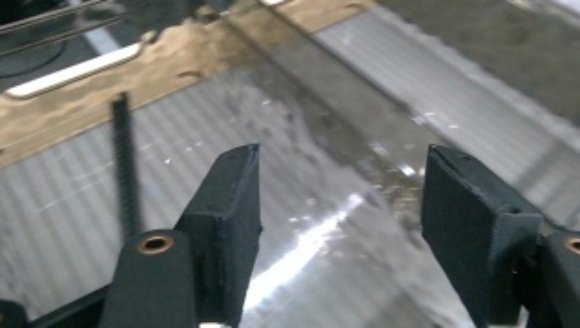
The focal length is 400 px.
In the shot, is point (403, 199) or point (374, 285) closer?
point (403, 199)

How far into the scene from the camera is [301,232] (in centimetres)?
23.0

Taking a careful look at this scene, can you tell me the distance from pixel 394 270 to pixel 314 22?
0.237 m

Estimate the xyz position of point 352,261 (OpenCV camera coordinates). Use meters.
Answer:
(0.035, 0.054, 0.221)

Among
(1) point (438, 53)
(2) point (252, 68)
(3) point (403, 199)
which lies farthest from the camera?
(1) point (438, 53)

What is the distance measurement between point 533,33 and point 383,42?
0.392ft

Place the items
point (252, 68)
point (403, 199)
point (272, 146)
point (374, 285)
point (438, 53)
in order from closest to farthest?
point (403, 199)
point (374, 285)
point (252, 68)
point (272, 146)
point (438, 53)

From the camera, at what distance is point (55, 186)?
0.804 feet

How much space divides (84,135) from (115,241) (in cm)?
8.5

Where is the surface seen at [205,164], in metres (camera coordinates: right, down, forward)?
(-0.054, 0.000, 0.257)

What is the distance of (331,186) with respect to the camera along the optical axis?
0.737ft

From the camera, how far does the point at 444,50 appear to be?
0.335 m

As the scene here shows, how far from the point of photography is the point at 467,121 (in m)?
0.295

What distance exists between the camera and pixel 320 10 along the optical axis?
355 millimetres

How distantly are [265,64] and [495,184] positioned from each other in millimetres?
166

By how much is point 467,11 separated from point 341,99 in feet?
0.526

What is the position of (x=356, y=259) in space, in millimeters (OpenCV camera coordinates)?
(37, 53, 222)

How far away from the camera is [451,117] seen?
0.298 metres

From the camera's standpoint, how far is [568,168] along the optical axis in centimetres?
26.9

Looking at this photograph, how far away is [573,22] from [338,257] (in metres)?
0.220

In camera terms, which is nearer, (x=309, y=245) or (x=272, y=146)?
(x=309, y=245)

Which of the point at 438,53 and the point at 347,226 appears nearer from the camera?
the point at 347,226

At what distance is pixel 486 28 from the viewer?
29.7cm
